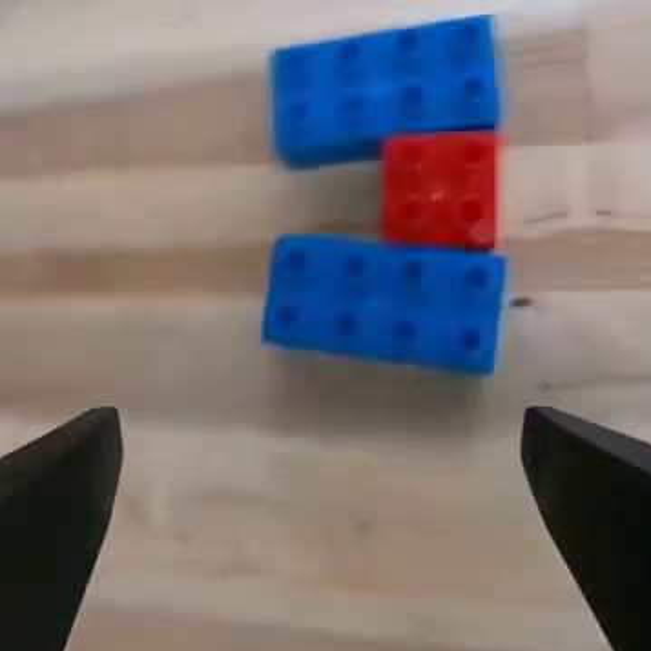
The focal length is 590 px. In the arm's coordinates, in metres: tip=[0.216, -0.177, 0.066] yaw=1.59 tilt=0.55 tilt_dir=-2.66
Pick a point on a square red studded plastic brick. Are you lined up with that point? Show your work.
Square red studded plastic brick: pixel (436, 165)
Where the gripper would land: (375, 419)
Offset right in the picture: about 0.021 m
Offset up in the picture: about 0.073 m
Picture right, in the arm's axes = (cos(yaw), sin(yaw)) = (cos(1.59), sin(1.59)) = (-0.019, 1.000)
Picture up, in the arm's axes = (-sin(yaw), cos(yaw)) = (-1.000, -0.019)
Move = offset right * picture right + offset up * picture up = 0.021 * (-0.019, 1.000) + 0.073 * (-1.000, -0.019) = (-0.073, 0.020) m
Goal = tip + move = (0.216, -0.177) + (-0.073, 0.020) = (0.143, -0.157) m
Length of the move = sqrt((-0.073)^2 + 0.020^2) = 0.076 m
Lined up (within 0.02 m)? 0.076 >= 0.02, so no
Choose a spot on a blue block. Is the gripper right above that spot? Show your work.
Blue block: pixel (363, 88)
Where the gripper would land: (375, 419)
Offset right in the picture: about 0.001 m
Offset up in the picture: about 0.099 m
Picture right, in the arm's axes = (cos(yaw), sin(yaw)) = (cos(1.59), sin(1.59)) = (-0.019, 1.000)
Picture up, in the arm's axes = (-sin(yaw), cos(yaw)) = (-1.000, -0.019)
Move = offset right * picture right + offset up * picture up = 0.001 * (-0.019, 1.000) + 0.099 * (-1.000, -0.019) = (-0.099, -0.001) m
Goal = tip + move = (0.216, -0.177) + (-0.099, -0.001) = (0.117, -0.178) m
Length of the move = sqrt((-0.099)^2 + (-0.001)^2) = 0.099 m
Lined up (within 0.02 m)? 0.099 >= 0.02, so no
